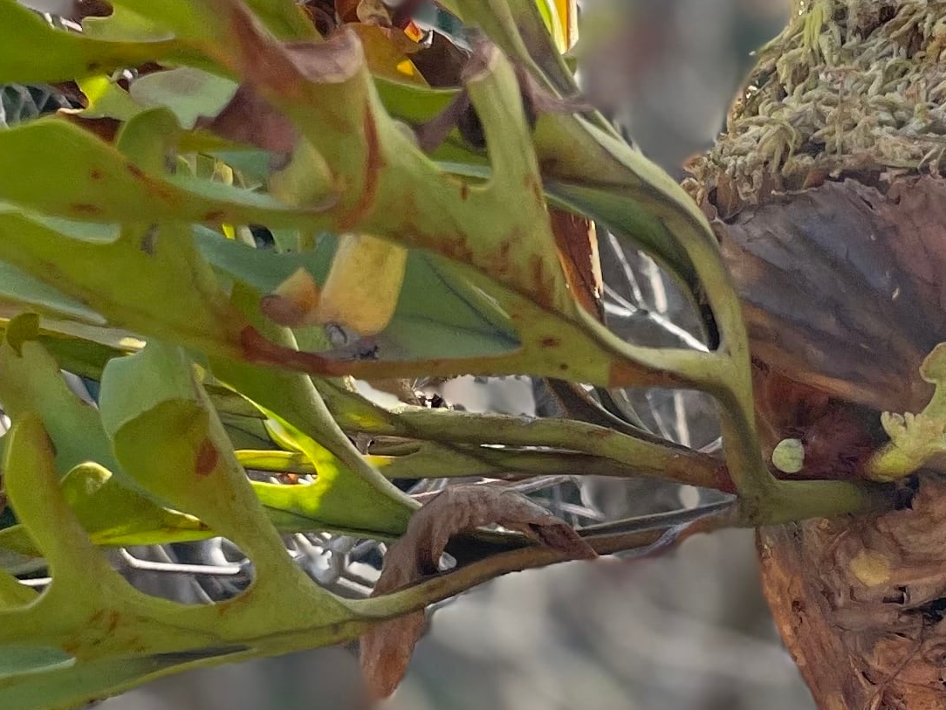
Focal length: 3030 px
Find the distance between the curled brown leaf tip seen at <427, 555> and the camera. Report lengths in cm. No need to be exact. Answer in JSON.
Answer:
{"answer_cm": 69}
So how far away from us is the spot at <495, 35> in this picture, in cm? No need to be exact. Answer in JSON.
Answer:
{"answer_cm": 69}
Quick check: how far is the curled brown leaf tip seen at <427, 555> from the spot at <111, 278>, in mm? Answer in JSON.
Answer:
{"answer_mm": 104}
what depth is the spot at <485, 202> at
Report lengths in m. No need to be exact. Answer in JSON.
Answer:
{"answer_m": 0.64}
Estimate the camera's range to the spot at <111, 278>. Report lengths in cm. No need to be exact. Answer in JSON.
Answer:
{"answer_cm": 64}
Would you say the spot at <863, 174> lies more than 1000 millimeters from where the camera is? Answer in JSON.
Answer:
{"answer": false}
